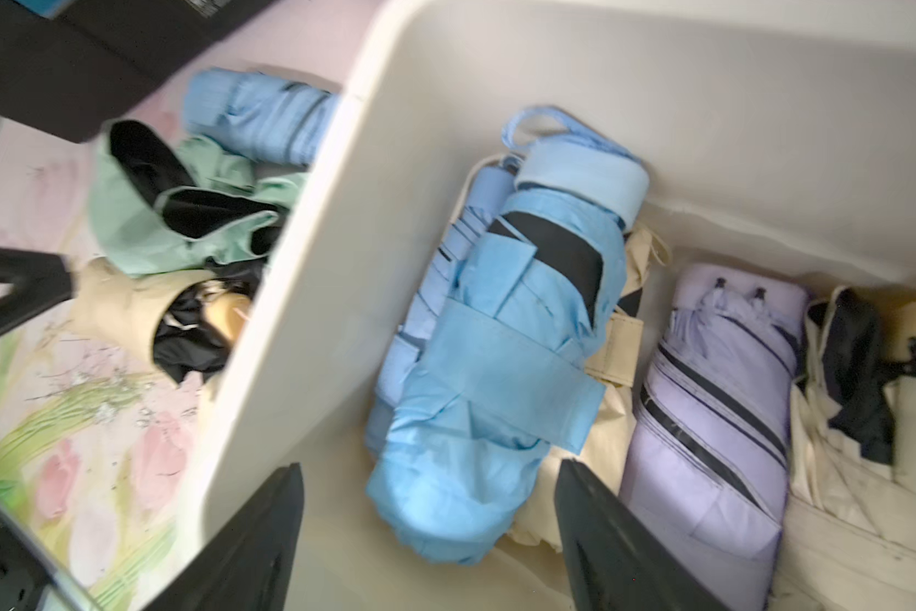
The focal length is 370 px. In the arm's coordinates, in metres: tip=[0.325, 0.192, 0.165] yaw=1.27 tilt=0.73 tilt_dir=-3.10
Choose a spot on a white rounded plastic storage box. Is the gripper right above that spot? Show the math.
White rounded plastic storage box: at (779, 101)
Going straight down, the gripper lands at: (457, 451)
Offset right in the image ≈ 0.099 m
Offset up in the image ≈ 0.097 m
Image right, in the arm's axes = (cos(yaw), sin(yaw)) = (cos(1.27), sin(1.27)) = (0.296, 0.955)
Image up, in the arm's axes = (-sin(yaw), cos(yaw)) = (-0.955, 0.296)
Move = offset right × image right + offset up × image up = 0.099 × (0.296, 0.955) + 0.097 × (-0.955, 0.296) = (-0.063, 0.123) m
Target = tip + move = (0.325, 0.192) + (-0.063, 0.123) = (0.262, 0.315) m
Length of the move = √((-0.063)² + 0.123²) = 0.138 m
Lined up (within 0.02 m)? 0.138 ≥ 0.02, so no
